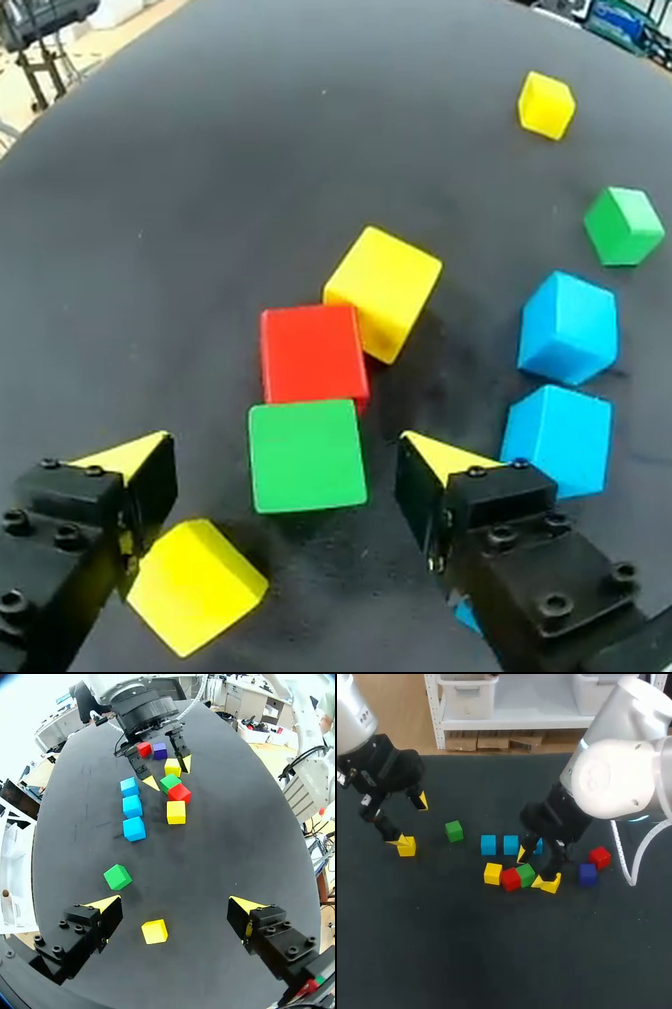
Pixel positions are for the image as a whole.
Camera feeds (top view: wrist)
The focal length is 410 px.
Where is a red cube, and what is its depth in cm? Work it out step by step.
Location: (313, 354)
Edge pixels: (261, 355), (364, 355)
Apparent size = 364 − 261 = 103 px
Physical size ≈ 3.0 cm
Distance = focal length × physical size ÷ apparent size = 410 × 3.0 ÷ 103 = 11.9 cm
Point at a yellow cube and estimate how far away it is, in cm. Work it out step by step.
Location: (383, 291)
Edge pixels: (337, 271), (420, 316)
Apparent size = √((420 − 337)² + (316 − 271)²) = 94 px
Physical size ≈ 3.1 cm
Distance = focal length × physical size ÷ apparent size = 410 × 3.1 ÷ 94 = 13.5 cm
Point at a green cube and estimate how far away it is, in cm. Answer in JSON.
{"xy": [306, 453], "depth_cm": 10.4}
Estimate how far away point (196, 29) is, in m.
0.31
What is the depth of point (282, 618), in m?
0.10
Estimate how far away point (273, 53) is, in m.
0.27
